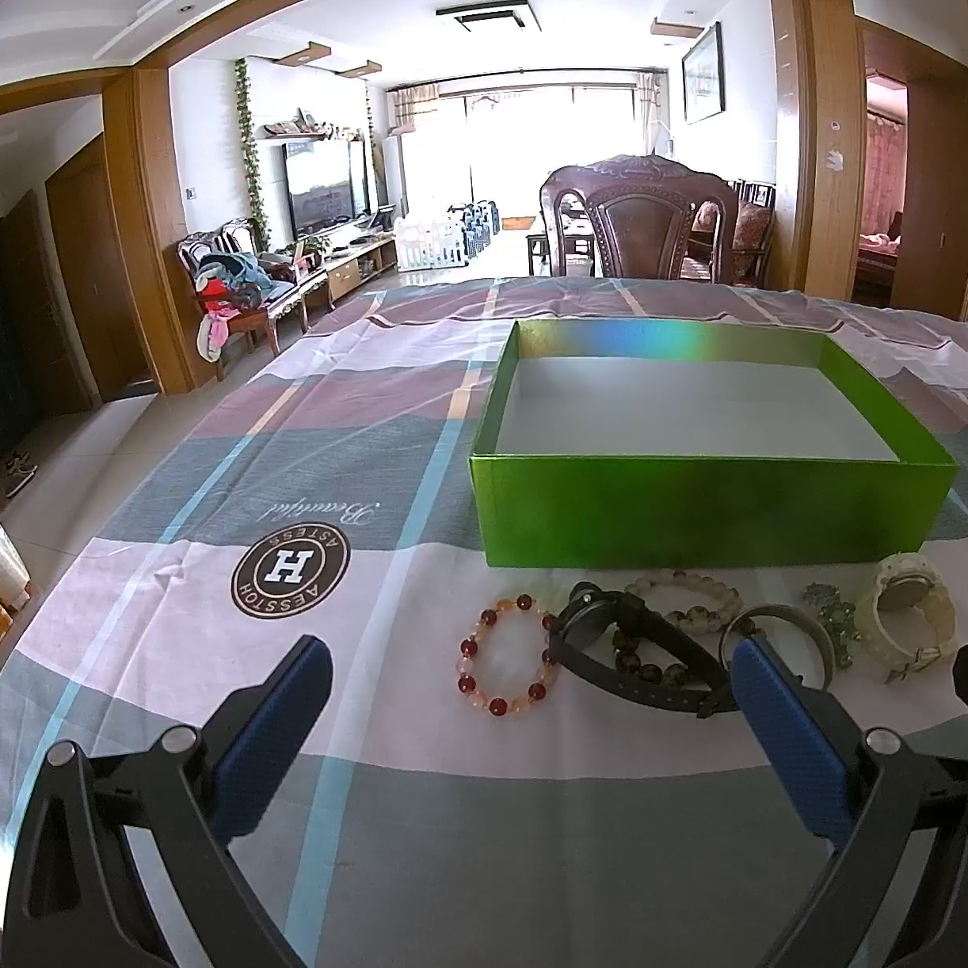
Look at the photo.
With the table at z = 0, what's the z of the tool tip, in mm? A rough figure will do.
86
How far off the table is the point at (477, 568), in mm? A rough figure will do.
0
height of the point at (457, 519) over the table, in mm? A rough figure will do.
0
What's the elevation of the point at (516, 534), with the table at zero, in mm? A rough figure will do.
27
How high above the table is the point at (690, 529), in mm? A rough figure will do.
31
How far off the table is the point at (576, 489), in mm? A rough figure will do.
56
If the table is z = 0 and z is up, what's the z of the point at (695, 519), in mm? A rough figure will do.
38
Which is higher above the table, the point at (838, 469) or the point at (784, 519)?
point at (838, 469)
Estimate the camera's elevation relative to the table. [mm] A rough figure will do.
195
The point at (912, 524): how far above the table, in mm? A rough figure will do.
31
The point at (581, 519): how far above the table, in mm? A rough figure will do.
38
